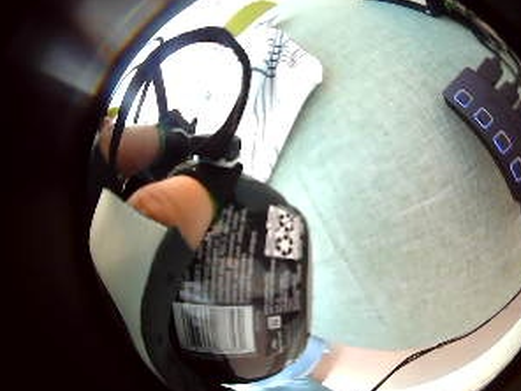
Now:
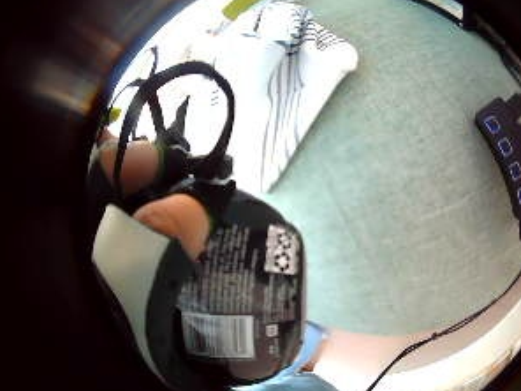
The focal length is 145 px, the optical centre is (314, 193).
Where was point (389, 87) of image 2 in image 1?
[352, 89]
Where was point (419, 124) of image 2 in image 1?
[383, 118]
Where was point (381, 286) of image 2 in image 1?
[366, 293]
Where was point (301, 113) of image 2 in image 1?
[279, 125]
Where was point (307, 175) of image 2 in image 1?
[287, 181]
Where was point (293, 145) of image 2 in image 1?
[273, 154]
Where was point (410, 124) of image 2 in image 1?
[374, 119]
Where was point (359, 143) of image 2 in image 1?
[329, 146]
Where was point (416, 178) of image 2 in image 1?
[385, 173]
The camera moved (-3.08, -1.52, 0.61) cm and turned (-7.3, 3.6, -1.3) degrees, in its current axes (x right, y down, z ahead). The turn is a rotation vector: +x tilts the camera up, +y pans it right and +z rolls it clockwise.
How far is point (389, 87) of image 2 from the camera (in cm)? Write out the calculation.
Same point in image 1: (352, 89)
Lens distortion: too large to triangulate
Depth ≈ 8.3 cm
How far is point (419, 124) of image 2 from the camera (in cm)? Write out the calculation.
Same point in image 1: (383, 118)
Lens distortion: too large to triangulate
Depth ≈ 8.0 cm
